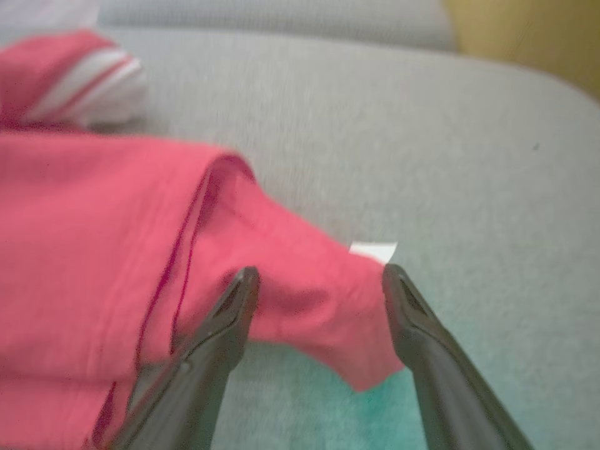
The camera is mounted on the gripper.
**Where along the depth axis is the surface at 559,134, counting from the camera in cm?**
About 24.8 centimetres.

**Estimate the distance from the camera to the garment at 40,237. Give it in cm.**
Roughly 12.1 centimetres from the viewpoint.

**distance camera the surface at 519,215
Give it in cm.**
Close to 18.3 centimetres.

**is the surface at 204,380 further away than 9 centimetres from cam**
No.

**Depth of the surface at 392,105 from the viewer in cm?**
It's about 24.6 centimetres away.

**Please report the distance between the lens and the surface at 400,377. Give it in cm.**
That's 12.4 centimetres.

